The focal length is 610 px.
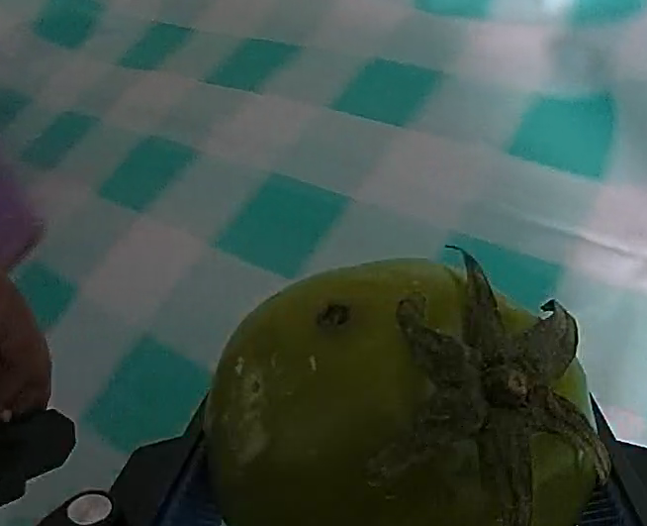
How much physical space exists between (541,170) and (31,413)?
24.7cm

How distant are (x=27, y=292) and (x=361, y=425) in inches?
12.26

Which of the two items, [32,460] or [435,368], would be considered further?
[32,460]

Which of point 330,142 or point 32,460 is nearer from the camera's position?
point 32,460

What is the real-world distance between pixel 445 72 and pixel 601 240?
15.1 cm

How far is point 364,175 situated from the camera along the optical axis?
31.5 cm

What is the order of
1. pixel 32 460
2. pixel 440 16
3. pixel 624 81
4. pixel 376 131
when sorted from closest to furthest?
pixel 32 460 → pixel 624 81 → pixel 376 131 → pixel 440 16

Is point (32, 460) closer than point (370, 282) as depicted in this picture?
No

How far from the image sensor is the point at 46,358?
15.1cm

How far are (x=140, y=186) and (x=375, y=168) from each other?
0.14 meters

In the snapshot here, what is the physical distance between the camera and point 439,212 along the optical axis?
28.8cm

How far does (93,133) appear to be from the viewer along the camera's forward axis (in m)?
0.41

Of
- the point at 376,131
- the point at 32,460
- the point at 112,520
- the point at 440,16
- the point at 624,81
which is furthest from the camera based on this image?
the point at 440,16

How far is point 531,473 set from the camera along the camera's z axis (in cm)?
7.5

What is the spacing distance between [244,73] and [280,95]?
0.04m

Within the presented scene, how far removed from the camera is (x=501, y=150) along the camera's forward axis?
30.1 centimetres

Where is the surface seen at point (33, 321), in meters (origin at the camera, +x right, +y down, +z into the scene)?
(-0.079, 0.016, 0.153)

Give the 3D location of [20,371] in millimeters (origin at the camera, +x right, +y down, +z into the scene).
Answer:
(-80, 29, 145)

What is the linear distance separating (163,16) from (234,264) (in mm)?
288

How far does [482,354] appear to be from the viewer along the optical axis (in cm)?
8.0

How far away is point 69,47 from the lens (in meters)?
0.49

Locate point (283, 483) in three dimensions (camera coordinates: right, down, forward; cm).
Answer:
(-0.6, 3.1, 8.2)

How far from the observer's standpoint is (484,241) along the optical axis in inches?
10.68
